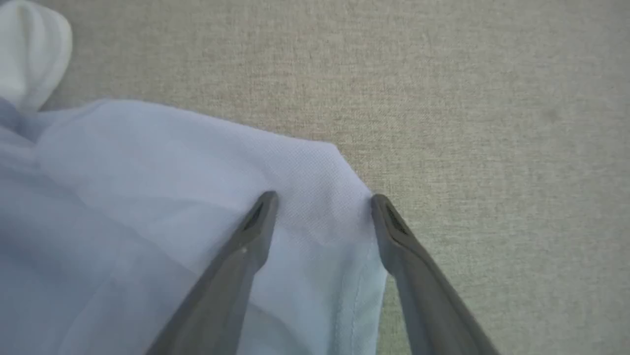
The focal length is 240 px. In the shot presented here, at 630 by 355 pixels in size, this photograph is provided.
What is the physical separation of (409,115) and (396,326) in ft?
0.317

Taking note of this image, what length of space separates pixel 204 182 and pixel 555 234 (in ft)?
0.563

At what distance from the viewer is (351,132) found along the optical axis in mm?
112

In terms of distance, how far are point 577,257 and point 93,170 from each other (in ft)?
0.764

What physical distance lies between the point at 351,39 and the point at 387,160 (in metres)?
0.063

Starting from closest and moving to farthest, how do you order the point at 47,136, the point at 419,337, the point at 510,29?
the point at 419,337 < the point at 47,136 < the point at 510,29

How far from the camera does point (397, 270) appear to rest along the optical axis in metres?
0.078

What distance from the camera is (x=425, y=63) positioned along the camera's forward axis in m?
0.120

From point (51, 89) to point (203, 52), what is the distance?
73 mm

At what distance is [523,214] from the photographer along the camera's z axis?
0.116m

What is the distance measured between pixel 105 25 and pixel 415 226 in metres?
0.177

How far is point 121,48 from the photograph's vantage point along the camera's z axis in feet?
0.364

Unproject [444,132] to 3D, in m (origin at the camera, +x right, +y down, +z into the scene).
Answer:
(0.062, -0.022, 0.116)

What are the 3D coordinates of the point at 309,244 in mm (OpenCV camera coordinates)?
(-3, 31, 110)

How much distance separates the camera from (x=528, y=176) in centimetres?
11.8

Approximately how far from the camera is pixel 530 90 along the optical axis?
0.125m

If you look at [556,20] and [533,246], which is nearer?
[533,246]

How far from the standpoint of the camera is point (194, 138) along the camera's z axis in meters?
0.107

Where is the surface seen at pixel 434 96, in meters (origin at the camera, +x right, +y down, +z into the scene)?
(0.059, -0.039, 0.118)

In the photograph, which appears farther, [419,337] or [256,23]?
[256,23]

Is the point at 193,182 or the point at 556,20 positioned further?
the point at 556,20

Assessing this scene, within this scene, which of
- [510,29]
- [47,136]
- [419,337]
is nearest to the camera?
[419,337]

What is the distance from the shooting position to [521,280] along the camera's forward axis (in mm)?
112
